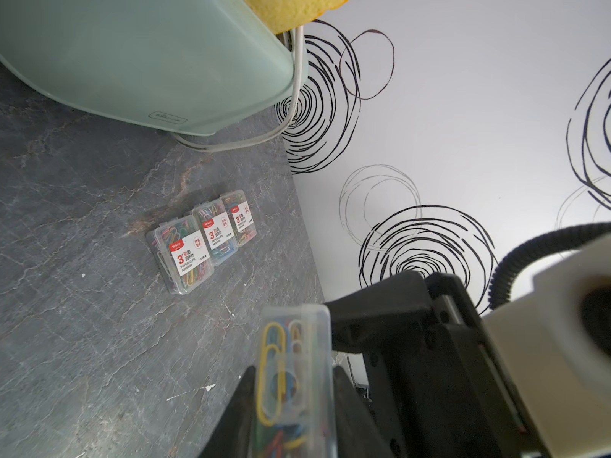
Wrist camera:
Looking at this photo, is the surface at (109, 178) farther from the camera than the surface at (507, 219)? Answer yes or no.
No.
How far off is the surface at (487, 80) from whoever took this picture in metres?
0.519
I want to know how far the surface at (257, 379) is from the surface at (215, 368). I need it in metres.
0.277
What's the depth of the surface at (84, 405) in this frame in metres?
0.183
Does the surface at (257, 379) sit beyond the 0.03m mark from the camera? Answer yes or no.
Yes.
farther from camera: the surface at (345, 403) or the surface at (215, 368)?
surface at (215, 368)
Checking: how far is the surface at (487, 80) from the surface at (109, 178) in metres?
0.648
